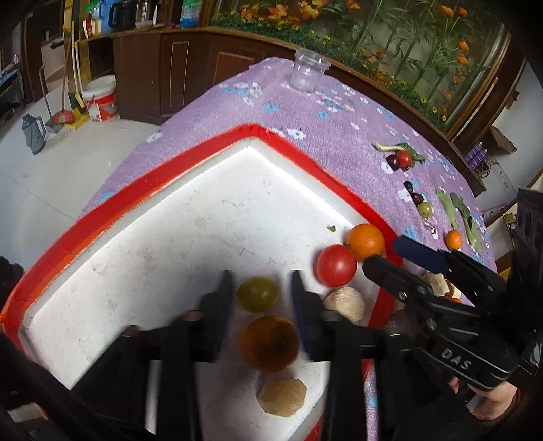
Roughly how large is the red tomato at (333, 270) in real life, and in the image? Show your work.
Real span: about 3.1 cm
Edges: (327, 285), (345, 246)
Span in pixels = sqrt((345 - 327)^2 + (285 - 246)^2) = 43 px
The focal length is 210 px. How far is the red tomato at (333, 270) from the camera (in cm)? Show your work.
Distance from the camera = focal length * real span / span in pixels = 210 * 3.1 / 43 = 15.1 cm
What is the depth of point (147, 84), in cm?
99.8
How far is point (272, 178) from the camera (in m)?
0.20
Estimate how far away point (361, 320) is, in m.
0.14
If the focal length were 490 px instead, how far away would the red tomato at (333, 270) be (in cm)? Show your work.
Distance from the camera = focal length * real span / span in pixels = 490 * 3.1 / 43 = 35.3 cm
